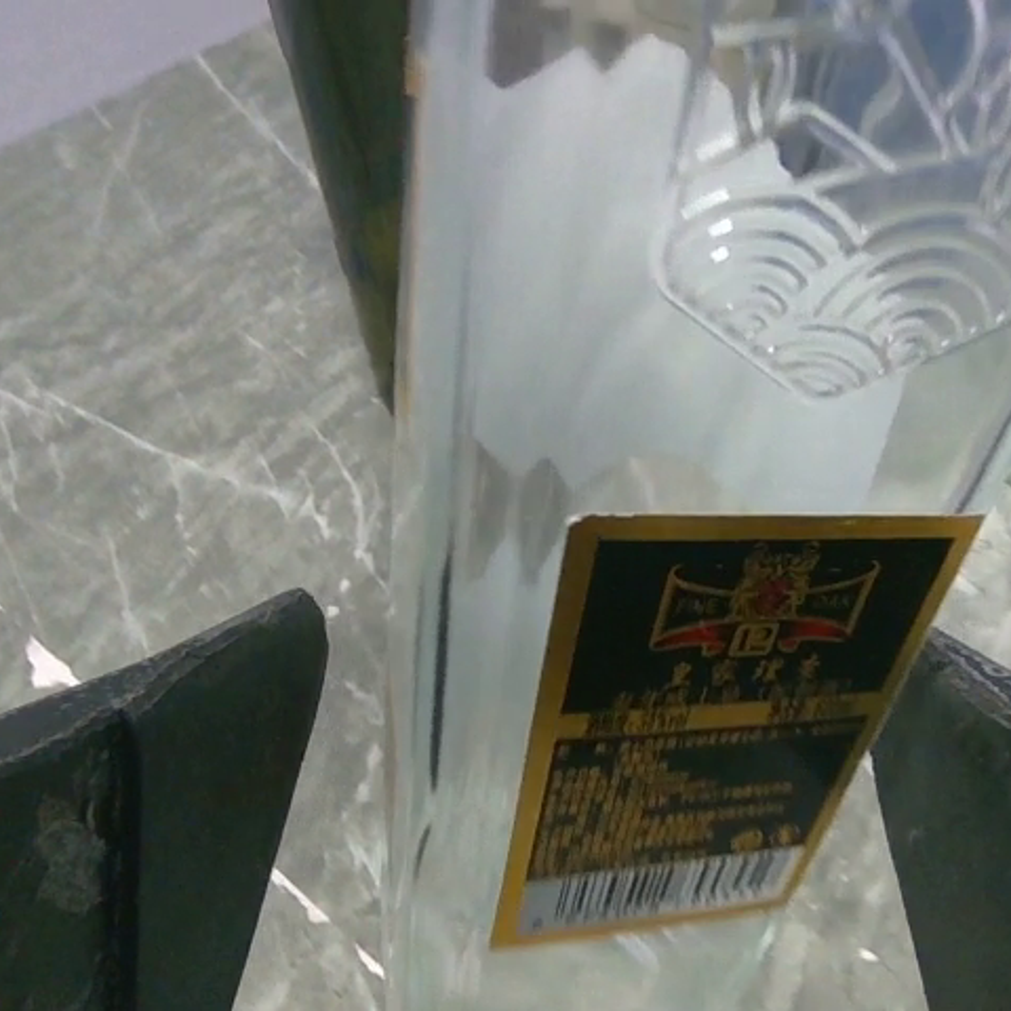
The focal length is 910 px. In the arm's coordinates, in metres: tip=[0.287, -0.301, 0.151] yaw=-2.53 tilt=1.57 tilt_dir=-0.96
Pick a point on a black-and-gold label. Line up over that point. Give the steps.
Black-and-gold label: pixel (666, 759)
Spot straight below the gripper: (599, 884)
Error right in the image ≈ 0.011 m
Error up in the image ≈ -0.040 m (as if seen from straight overhead; perspective puts the point's pixel above the landing spot)
Image right, in the arm's axes = (cos(yaw), sin(yaw)) = (cos(-2.53), sin(-2.53)) = (-0.819, -0.574)
Image up, in the arm's axes = (-sin(yaw), cos(yaw)) = (0.574, -0.819)
Move = error right · image right + error up · image up = 0.011 · (-0.819, -0.574) + (-0.040) · (0.574, -0.819) = (-0.032, 0.026) m
New position = tip + move = (0.287, -0.301) + (-0.032, 0.026) = (0.255, -0.275) m
Distance to move = √((-0.032)² + 0.026²) = 0.041 m
Lined up to begin with (within 0.02 m)? 0.041 ≥ 0.02, so no
